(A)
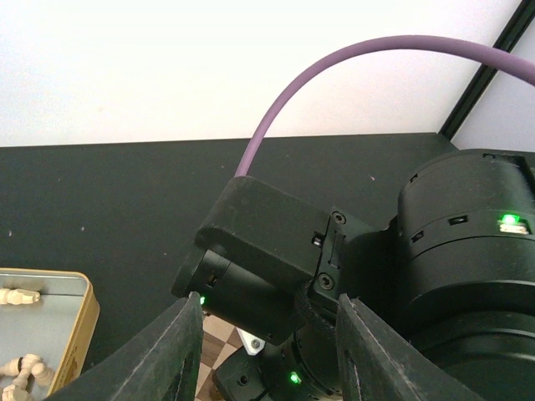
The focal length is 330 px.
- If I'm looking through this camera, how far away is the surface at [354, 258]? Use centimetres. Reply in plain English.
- Somewhere near 14 centimetres.
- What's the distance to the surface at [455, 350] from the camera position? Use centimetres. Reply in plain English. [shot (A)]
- It's roughly 9 centimetres from the lens.
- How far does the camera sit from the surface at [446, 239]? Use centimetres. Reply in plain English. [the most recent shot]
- About 10 centimetres from the camera.
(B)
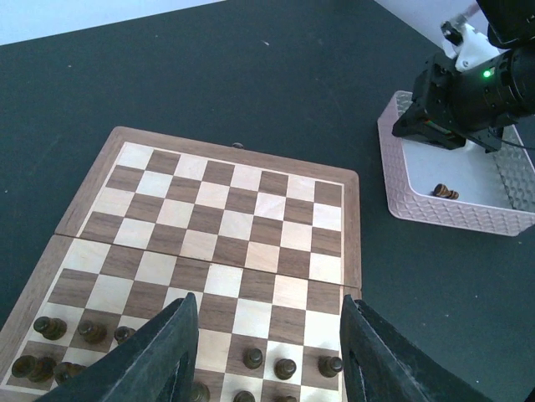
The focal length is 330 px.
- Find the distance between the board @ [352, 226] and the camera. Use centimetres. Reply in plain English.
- That's 34 centimetres.
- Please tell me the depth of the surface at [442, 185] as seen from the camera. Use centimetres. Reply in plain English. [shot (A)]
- Approximately 12 centimetres.
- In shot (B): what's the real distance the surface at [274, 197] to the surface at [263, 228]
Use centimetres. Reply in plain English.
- Estimated: 4 centimetres.
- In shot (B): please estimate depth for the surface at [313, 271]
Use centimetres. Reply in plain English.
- Somewhere near 31 centimetres.
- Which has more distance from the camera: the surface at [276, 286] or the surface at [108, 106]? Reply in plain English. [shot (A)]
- The surface at [108, 106], it's more distant.
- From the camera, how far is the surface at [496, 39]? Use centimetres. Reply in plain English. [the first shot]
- 72 centimetres or so.
